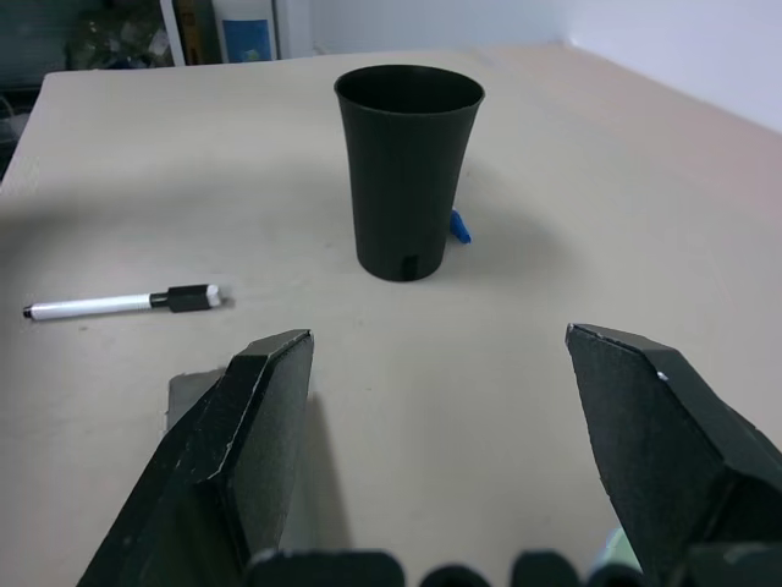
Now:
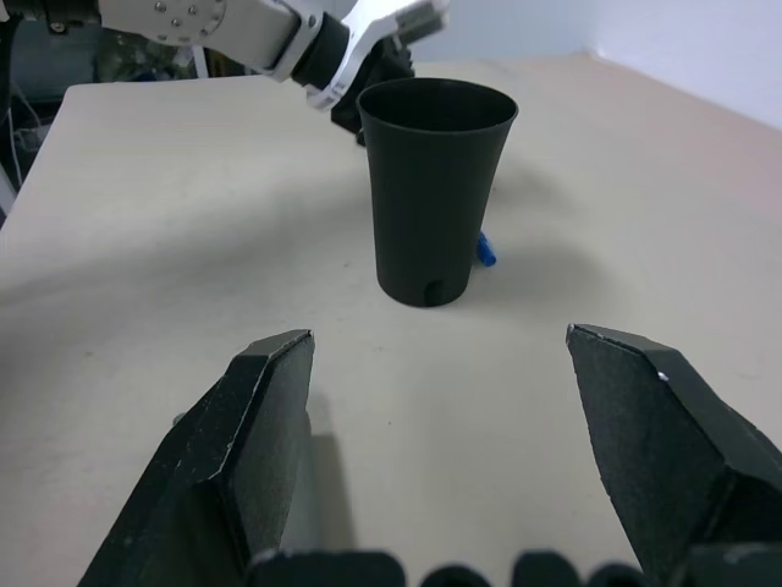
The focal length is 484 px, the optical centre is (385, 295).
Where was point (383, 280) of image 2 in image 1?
[361, 256]
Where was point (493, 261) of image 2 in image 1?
[468, 239]
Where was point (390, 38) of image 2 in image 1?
moved
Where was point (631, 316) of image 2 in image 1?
[594, 287]
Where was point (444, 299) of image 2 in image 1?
[420, 273]
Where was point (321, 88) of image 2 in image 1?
moved
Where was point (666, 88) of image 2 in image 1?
[636, 76]
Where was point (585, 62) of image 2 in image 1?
[559, 51]
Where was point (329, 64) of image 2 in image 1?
moved
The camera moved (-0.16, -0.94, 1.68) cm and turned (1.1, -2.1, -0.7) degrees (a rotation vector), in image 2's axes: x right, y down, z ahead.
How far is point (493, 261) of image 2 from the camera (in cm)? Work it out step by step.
Same point in image 1: (468, 239)
Lens distortion: small
With the camera's turn undone = (468, 239) rotated by (-1.1, 2.1, 0.7) degrees = (487, 249)
Disparity in y = 249 − 261 = -12 px
Pixels from centre = 249 − 295 = -46 px
Depth = (focal length × move down − pixels from centre × move ahead) / disparity = (484 × (-0.94) − (-46) × 1.68) / (-12) = (-454.96 − (-77.28)) / (-12) = -377.68 / (-12) = 31.5 cm
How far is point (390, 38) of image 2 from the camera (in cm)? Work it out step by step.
Same point in image 1: it moved, so can't triangulate
Depth ≈ 29.8 cm
